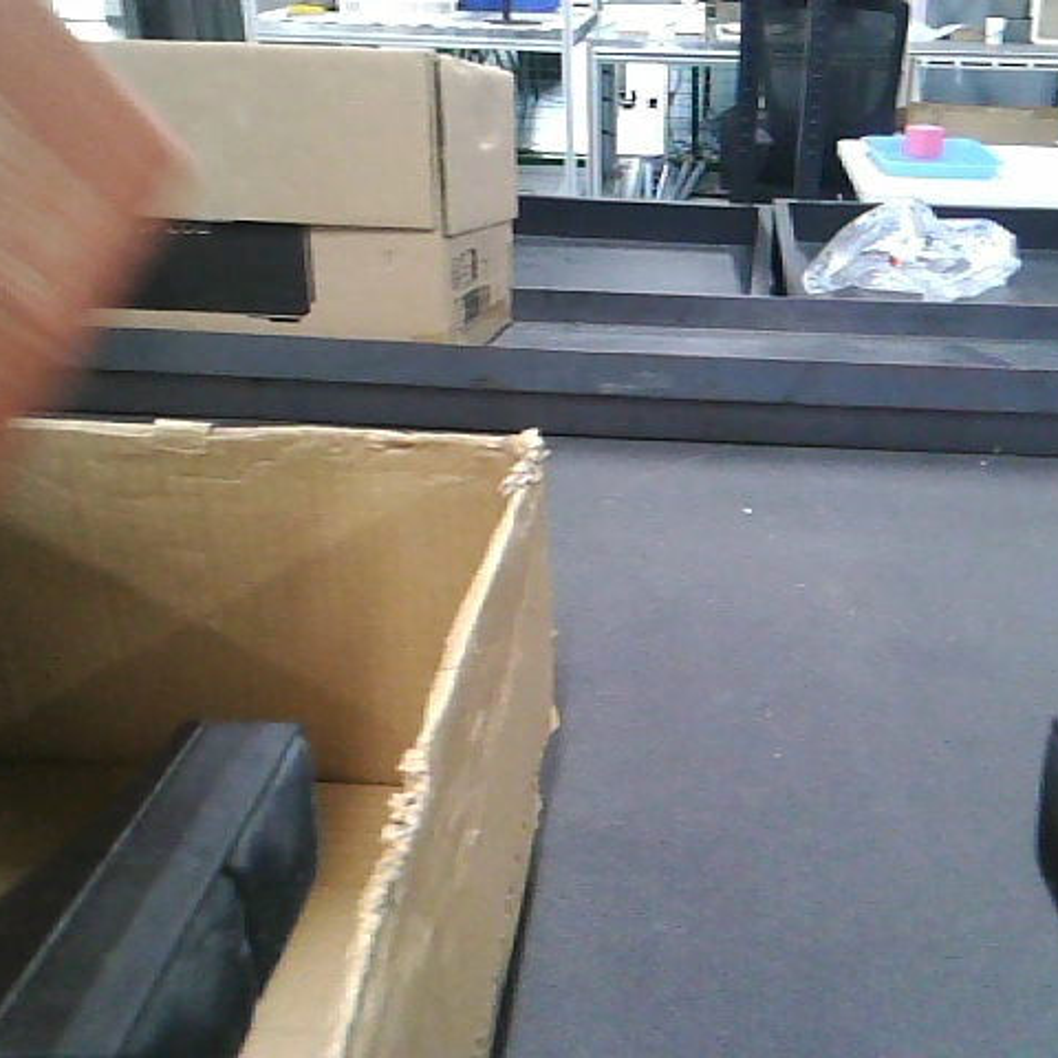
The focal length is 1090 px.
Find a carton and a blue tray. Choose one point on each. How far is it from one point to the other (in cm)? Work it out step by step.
Carton: at (378, 153), depth ≈ 85.9 cm
Blue tray: at (951, 164), depth ≈ 219.6 cm
Difference in the image plane ≈ 89.2 cm
Depth difference = 219.6 - 85.9 = 133.7 cm
Total distance = sqrt(difference in the image plane^2 + depth difference^2) = sqrt(89.2^2 + 133.7^2) = 160.7 cm
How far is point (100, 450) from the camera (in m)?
0.464
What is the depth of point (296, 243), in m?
0.894
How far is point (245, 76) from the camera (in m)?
0.837
